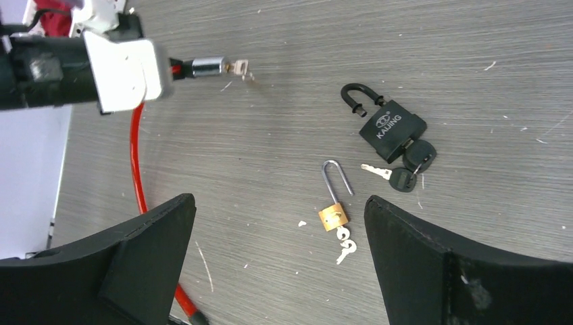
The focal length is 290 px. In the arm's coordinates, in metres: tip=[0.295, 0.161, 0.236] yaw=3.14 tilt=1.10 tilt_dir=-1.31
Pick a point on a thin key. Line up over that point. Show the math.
Thin key: pixel (382, 172)
Going straight down, the gripper lands at: (366, 208)
Gap right in the picture ≈ 0.022 m
Gap up in the picture ≈ 0.041 m
Picture right, in the arm's axes = (cos(yaw), sin(yaw)) = (cos(3.14), sin(3.14)) = (-1.000, 0.002)
Picture up, in the arm's axes = (-sin(yaw), cos(yaw)) = (-0.002, -1.000)
Move = gap right × picture right + gap up × picture up = 0.022 × (-1.000, 0.002) + 0.041 × (-0.002, -1.000) = (-0.022, -0.041) m
Goal = tip + move = (0.295, 0.161) + (-0.022, -0.041) = (0.273, 0.120) m
Length of the move = √((-0.022)² + (-0.041)²) = 0.047 m
Lined up already (within 0.02 m)? 0.047 ≥ 0.02, so no
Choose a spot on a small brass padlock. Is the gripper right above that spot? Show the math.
Small brass padlock: pixel (333, 214)
Going straight down, the gripper lands at: (366, 208)
Gap right in the picture ≈ -0.037 m
Gap up in the picture ≈ -0.007 m
Picture right, in the arm's axes = (cos(yaw), sin(yaw)) = (cos(3.14), sin(3.14)) = (-1.000, 0.002)
Picture up, in the arm's axes = (-sin(yaw), cos(yaw)) = (-0.002, -1.000)
Move = gap right × picture right + gap up × picture up = -0.037 × (-1.000, 0.002) + (-0.007) × (-0.002, -1.000) = (0.037, 0.007) m
Goal = tip + move = (0.295, 0.161) + (0.037, 0.007) = (0.332, 0.168) m
Length of the move = √(0.037² + 0.007²) = 0.038 m
Lined up (within 0.02 m)? 0.038 ≥ 0.02, so no
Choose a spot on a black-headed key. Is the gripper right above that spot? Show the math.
Black-headed key: pixel (401, 176)
Going straight down, the gripper lands at: (366, 208)
Gap right in the picture ≈ 0.042 m
Gap up in the picture ≈ 0.035 m
Picture right, in the arm's axes = (cos(yaw), sin(yaw)) = (cos(3.14), sin(3.14)) = (-1.000, 0.002)
Picture up, in the arm's axes = (-sin(yaw), cos(yaw)) = (-0.002, -1.000)
Move = gap right × picture right + gap up × picture up = 0.042 × (-1.000, 0.002) + 0.035 × (-0.002, -1.000) = (-0.042, -0.035) m
Goal = tip + move = (0.295, 0.161) + (-0.042, -0.035) = (0.253, 0.126) m
Length of the move = √((-0.042)² + (-0.035)²) = 0.055 m
Lined up (within 0.02 m)? 0.055 ≥ 0.02, so no
